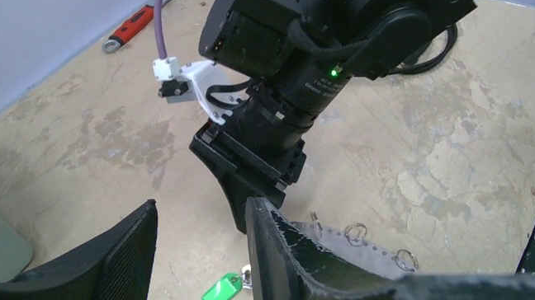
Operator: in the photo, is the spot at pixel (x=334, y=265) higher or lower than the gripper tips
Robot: Lower
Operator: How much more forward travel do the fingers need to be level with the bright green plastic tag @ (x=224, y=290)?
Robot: About 5.1 cm
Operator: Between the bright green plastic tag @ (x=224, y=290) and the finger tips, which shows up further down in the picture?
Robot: The bright green plastic tag @ (x=224, y=290)
